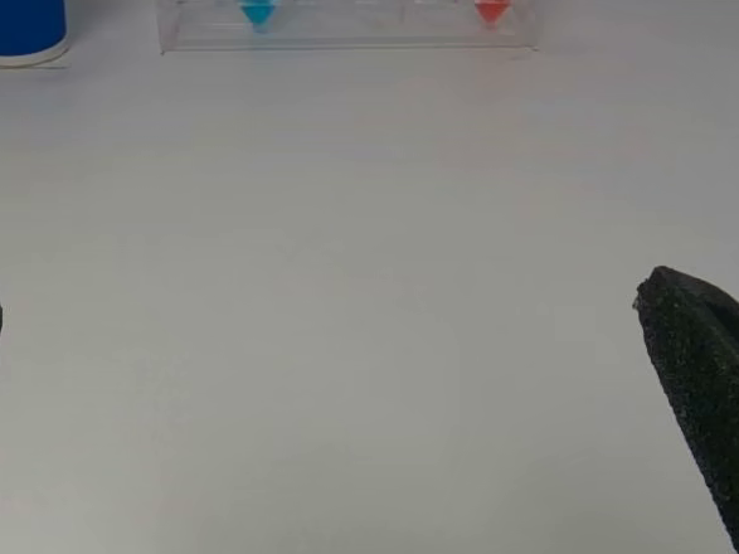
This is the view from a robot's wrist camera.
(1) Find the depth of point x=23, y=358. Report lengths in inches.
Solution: 11.7
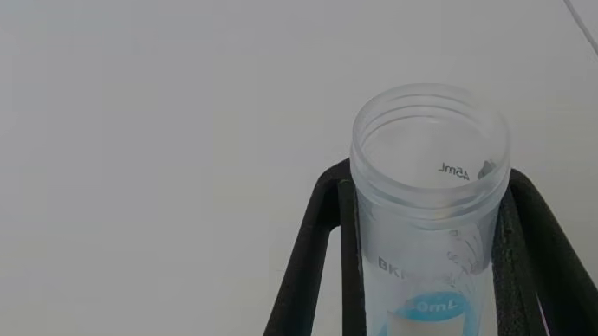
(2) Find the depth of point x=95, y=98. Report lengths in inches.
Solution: 11.3
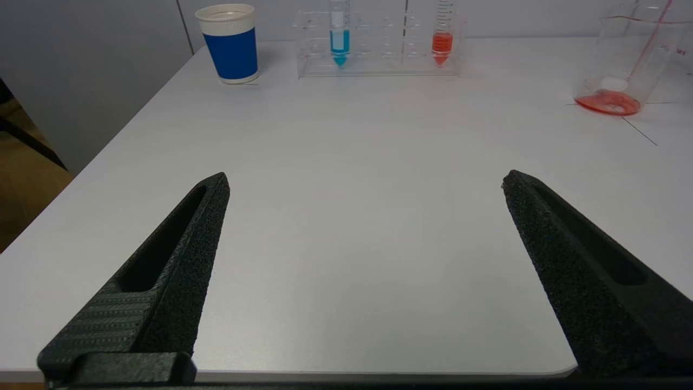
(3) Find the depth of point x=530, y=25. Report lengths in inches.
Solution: 24.6
